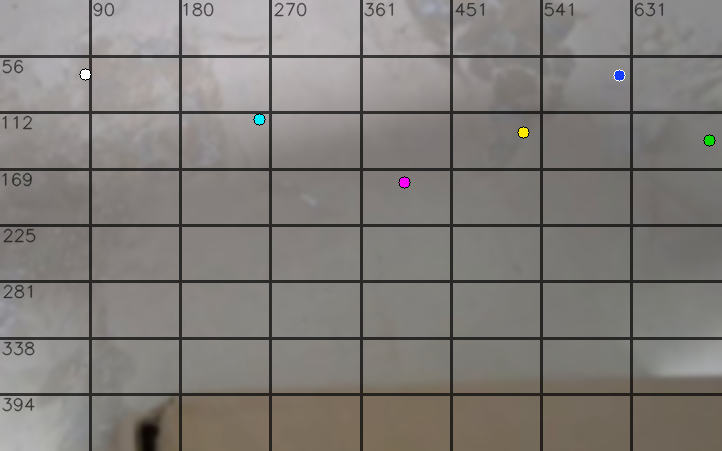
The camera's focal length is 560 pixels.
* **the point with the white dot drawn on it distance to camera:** 271 millimeters
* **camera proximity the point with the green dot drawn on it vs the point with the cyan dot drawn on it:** The point with the cyan dot drawn on it
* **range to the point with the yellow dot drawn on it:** 372 millimeters
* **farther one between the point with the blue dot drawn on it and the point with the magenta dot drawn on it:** The point with the blue dot drawn on it
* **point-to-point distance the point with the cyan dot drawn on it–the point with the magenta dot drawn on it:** 86 millimeters
